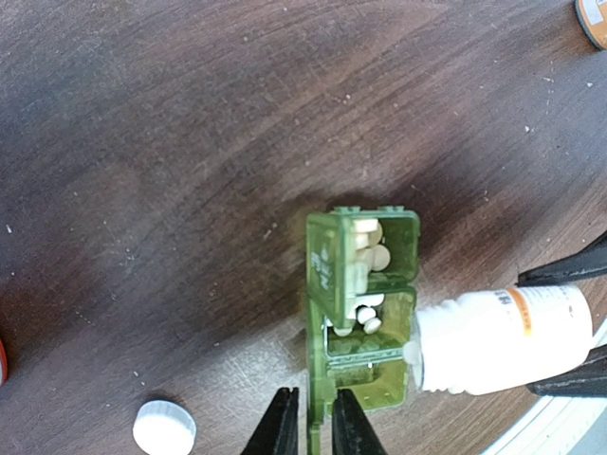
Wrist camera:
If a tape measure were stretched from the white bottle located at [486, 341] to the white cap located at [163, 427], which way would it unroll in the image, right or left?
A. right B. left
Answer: B.
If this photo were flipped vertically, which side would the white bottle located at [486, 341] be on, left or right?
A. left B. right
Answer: B.
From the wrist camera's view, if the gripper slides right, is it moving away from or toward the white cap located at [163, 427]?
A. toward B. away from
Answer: B.
